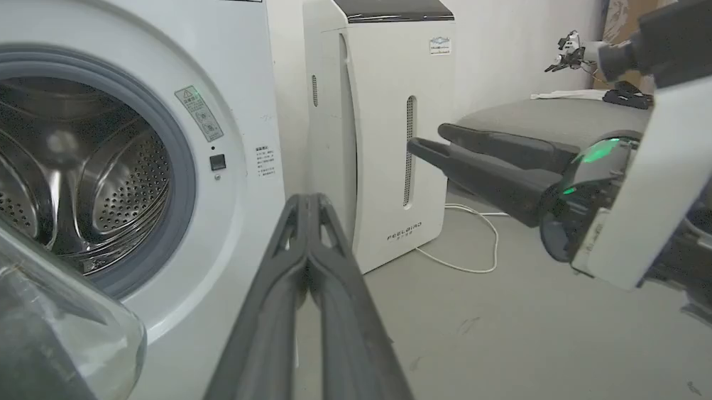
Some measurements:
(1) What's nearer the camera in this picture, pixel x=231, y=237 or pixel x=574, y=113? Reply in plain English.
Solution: In the depth comparison of pixel x=231, y=237 and pixel x=574, y=113, the closer one is pixel x=231, y=237.
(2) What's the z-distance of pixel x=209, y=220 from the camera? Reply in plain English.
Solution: From the lens, pixel x=209, y=220 is about 49.9 cm away.
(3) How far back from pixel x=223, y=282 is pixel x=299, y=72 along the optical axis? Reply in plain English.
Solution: How much farther pixel x=299, y=72 is than pixel x=223, y=282 from the camera: 50.5 cm.
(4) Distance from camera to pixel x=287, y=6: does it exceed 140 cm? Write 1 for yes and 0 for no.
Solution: 0
